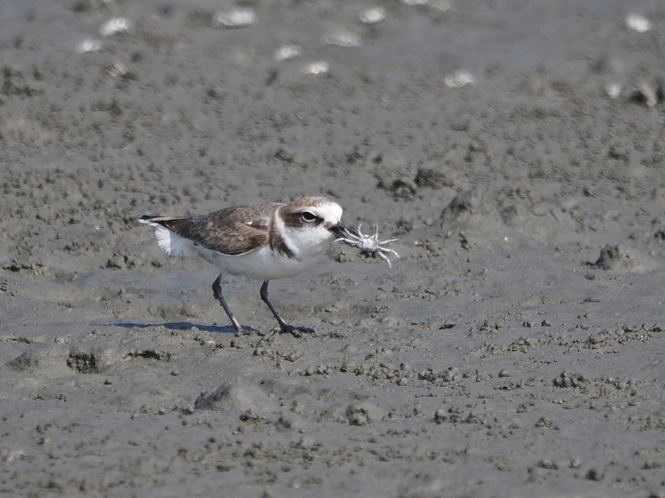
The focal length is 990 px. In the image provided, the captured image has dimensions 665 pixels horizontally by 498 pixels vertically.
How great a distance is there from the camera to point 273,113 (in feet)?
44.0

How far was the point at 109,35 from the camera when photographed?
15.5 m

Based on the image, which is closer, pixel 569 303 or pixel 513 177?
pixel 569 303

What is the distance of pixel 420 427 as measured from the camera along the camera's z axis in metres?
6.04

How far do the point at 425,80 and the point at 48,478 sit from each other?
1096 centimetres

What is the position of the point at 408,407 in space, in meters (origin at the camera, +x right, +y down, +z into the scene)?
(0.49, 1.02, 6.37)

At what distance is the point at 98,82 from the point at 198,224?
5.88m

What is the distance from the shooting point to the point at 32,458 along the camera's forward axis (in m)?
5.57

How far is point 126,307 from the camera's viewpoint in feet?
28.6

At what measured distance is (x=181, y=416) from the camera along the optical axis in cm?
614

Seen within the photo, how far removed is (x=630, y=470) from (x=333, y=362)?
246 centimetres

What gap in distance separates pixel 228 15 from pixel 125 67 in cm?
395

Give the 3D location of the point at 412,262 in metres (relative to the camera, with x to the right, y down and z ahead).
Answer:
(0.77, 0.14, 9.65)

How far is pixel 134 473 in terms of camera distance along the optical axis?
5333 mm

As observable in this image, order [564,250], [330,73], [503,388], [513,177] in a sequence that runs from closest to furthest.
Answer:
[503,388] < [564,250] < [513,177] < [330,73]

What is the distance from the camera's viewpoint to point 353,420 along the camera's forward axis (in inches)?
239

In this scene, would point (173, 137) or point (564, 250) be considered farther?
point (173, 137)

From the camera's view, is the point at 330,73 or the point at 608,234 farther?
the point at 330,73

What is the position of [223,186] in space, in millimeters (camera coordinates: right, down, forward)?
(-1229, -707, 11216)

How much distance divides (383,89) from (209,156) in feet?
12.4

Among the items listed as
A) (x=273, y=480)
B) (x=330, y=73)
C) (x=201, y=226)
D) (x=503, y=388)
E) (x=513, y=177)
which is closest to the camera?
(x=273, y=480)

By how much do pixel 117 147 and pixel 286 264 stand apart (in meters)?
4.99

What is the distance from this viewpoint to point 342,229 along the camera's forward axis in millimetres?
7610
